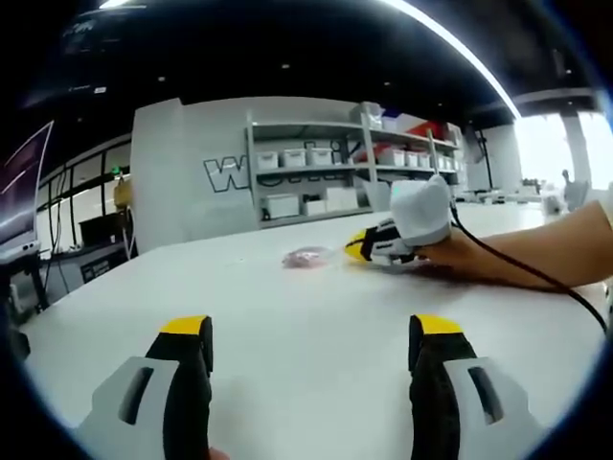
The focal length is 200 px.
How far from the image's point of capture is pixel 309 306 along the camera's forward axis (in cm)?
22.4

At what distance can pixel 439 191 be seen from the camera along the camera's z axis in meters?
0.180

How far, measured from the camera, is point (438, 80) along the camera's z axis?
262.0 centimetres

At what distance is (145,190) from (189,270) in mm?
2748

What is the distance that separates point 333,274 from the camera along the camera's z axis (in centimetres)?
31.7

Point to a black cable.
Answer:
(536,273)

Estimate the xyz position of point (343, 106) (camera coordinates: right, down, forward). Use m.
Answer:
(0.654, -2.419, 3.392)

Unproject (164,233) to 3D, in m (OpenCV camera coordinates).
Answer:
(-2.056, 0.042, 2.309)

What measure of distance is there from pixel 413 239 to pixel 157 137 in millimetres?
3331

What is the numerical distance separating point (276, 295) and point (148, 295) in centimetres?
24.6

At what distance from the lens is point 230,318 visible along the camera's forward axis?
204 millimetres

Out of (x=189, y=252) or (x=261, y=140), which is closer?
(x=189, y=252)

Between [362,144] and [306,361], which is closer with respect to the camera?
[306,361]

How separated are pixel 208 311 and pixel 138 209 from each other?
2.987 metres

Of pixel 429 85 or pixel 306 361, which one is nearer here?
pixel 306 361

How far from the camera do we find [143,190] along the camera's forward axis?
6.883 feet

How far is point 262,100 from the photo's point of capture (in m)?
2.766

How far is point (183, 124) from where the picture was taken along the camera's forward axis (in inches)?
89.85
